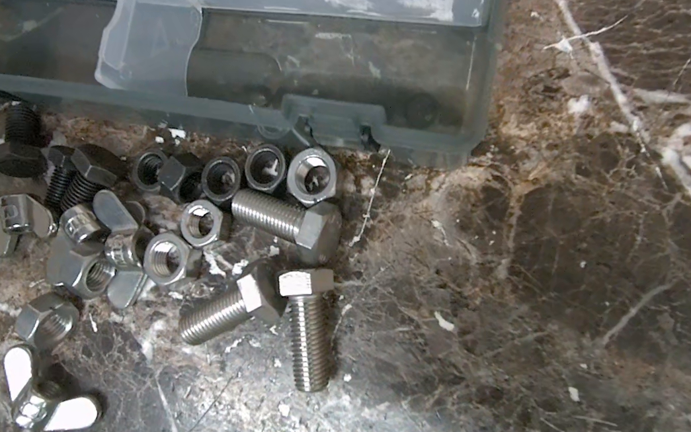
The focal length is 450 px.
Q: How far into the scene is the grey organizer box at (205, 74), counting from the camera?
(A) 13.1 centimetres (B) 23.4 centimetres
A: B
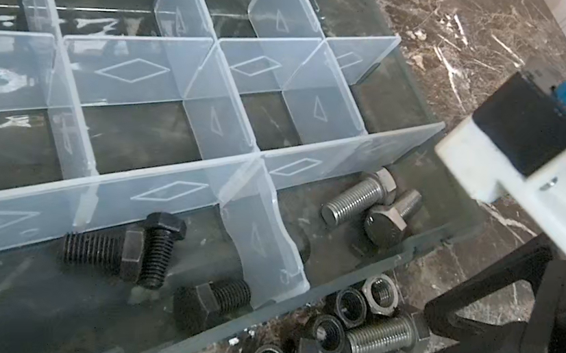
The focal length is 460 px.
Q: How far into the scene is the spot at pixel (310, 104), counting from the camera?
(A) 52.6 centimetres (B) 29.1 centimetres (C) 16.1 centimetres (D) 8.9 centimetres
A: B
